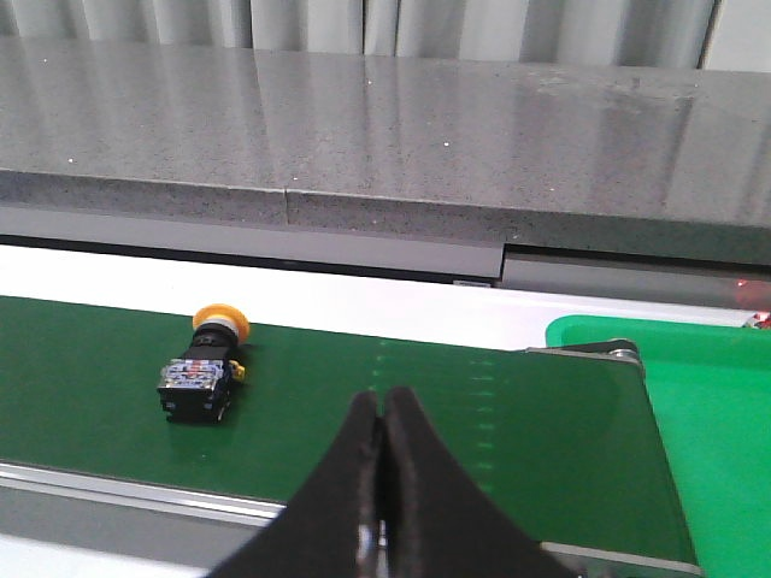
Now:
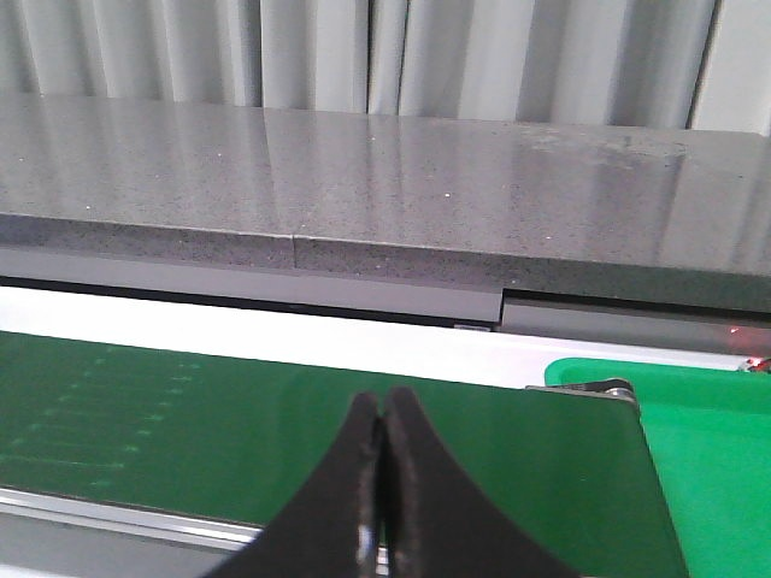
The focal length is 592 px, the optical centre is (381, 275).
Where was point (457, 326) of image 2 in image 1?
[456, 283]
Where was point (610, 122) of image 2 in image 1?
[618, 62]
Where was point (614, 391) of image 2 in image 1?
[618, 353]
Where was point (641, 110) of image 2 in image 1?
[651, 48]
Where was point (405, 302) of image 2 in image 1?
[403, 258]
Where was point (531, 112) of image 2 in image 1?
[536, 51]
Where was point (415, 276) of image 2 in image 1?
[412, 231]
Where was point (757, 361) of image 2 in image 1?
[764, 316]
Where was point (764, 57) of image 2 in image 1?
out of view
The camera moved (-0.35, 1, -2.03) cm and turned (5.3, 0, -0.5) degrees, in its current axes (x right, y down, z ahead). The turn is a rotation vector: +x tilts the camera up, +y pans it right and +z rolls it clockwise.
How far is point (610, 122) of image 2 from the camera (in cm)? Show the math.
Same point in image 1: (618, 62)
Lens distortion: small
Corrected for the turn = (618, 62) rotated by (-5.3, 0, 0.5) degrees = (613, 124)
Disparity in x = 613 - 610 = 3 px, too small to triangulate
Depth by eye ≈ 111.3 cm
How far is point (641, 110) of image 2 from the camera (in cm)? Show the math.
Same point in image 1: (651, 48)
Lens distortion: small
Corrected for the turn = (651, 48) rotated by (-5.3, 0, 0.5) degrees = (645, 111)
Disparity in x = 645 - 641 = 4 px, too small to triangulate
Depth by eye ≈ 112.1 cm
